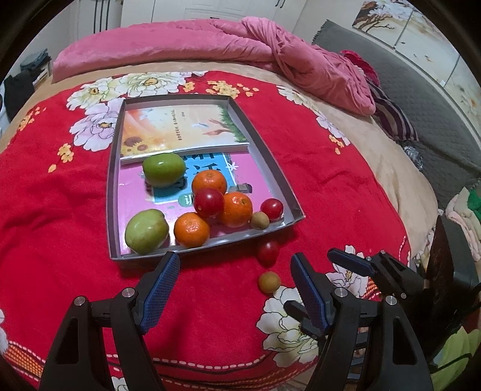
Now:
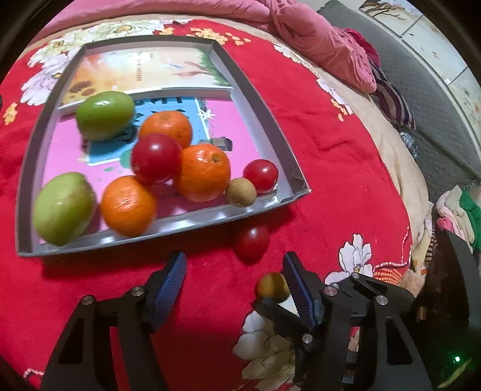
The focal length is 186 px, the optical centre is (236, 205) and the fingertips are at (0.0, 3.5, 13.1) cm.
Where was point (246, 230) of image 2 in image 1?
[263, 244]
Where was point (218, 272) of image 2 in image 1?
[246, 272]
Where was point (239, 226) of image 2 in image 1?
[258, 241]
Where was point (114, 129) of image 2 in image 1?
[172, 180]
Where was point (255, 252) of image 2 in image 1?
[270, 258]
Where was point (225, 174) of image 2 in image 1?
[249, 210]
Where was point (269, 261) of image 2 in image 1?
[279, 264]
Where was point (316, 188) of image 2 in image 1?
[313, 214]
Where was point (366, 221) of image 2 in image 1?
[359, 235]
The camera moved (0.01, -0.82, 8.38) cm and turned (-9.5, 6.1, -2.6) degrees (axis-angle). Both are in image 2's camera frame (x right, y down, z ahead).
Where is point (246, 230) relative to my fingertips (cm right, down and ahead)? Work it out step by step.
Match in image 1: (263, 244)
Lens distortion: small
Corrected for the turn = (263, 244) rotated by (9.5, -6.1, 2.6) degrees = (242, 213)
Parallax in y = 213 - 230 = -17 px
Pixels from centre = 213 - 205 = 8 px
Depth = (focal length * move down - pixels from centre * move ahead) / parallax = (186 * (-0.82) - 8 * 8.38) / (-17) = (-152.52 - 67.04) / (-17) = -219.56 / (-17) = 12.9 cm
Right of the camera = (x - centre x) * depth / focal length = (246 - 236) * 12.9 / 186 = 0.7 cm
Down from the camera = (y - centre y) * depth / focal length = (230 - 205) * 12.9 / 186 = 1.7 cm
Offset = (right, down, depth) - fingertips = (0.7, 1.7, 12.9) - (0.0, 3.5, 13.1) = (0.7, -1.8, -0.2) cm
Between the fingers? maybe
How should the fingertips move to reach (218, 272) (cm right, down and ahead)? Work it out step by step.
Match in image 1: (246, 272)
Lens distortion: small
Corrected for the turn = (246, 272) rotated by (9.5, -6.1, 2.6) degrees = (224, 239)
Parallax in y = 239 - 272 = -33 px
Pixels from centre = 239 - 205 = 34 px
Depth = (focal length * move down - pixels from centre * move ahead) / parallax = (186 * (-0.82) - 34 * 8.38) / (-33) = (-152.52 - 284.92) / (-33) = -437.44 / (-33) = 13.3 cm
Right of the camera ~ -1.4 cm
Down from the camera ~ 5.0 cm
Offset = (right, down, depth) - fingertips = (-1.4, 5.0, 13.3) - (0.0, 3.5, 13.1) = (-1.4, 1.5, 0.2) cm
Between the fingers? maybe
